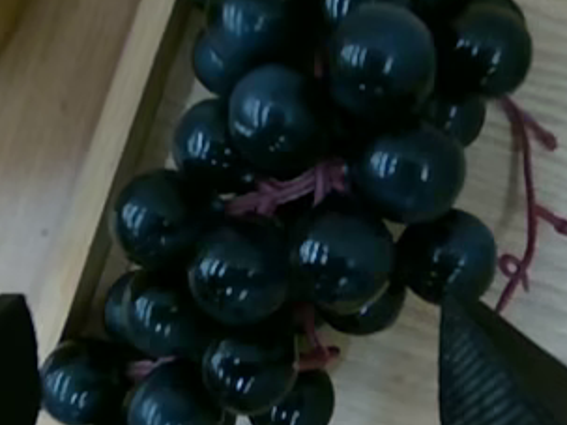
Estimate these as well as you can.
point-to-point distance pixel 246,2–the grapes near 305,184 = 3.9 cm
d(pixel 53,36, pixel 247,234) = 9.9 cm
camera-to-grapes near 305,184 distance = 14.8 cm
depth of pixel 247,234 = 14.6 cm
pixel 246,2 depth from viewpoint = 14.6 cm
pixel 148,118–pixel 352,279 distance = 7.9 cm
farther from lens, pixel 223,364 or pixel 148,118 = pixel 148,118
